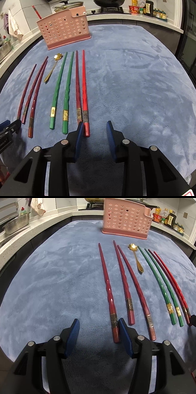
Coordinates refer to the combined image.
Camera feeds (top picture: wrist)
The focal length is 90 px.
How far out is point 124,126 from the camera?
12.6cm

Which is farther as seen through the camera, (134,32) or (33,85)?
(134,32)

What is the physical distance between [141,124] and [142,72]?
0.112m

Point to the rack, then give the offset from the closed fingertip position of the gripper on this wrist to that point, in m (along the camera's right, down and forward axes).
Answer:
(64,28), offset (-0.116, -0.295, 0.127)

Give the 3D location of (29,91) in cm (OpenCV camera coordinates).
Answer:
(-17.8, -2.0, 19.7)

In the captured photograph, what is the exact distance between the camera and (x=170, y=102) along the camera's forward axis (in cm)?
13.3

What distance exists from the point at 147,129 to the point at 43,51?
449mm

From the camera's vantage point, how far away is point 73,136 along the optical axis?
0.088m

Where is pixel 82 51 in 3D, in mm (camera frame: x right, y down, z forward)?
(-45, -141, 255)

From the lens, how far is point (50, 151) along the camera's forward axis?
0.220ft

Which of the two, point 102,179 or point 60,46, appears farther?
point 60,46

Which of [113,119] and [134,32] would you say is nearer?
[113,119]

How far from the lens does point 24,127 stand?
0.467ft

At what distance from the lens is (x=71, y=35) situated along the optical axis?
0.939 ft

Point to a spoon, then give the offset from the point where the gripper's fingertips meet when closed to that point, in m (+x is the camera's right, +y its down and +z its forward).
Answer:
(53, 68), offset (-0.123, -0.127, 0.103)

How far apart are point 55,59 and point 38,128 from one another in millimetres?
209

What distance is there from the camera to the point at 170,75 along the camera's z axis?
16.8cm

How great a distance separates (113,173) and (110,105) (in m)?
0.104

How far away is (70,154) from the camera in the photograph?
64 mm
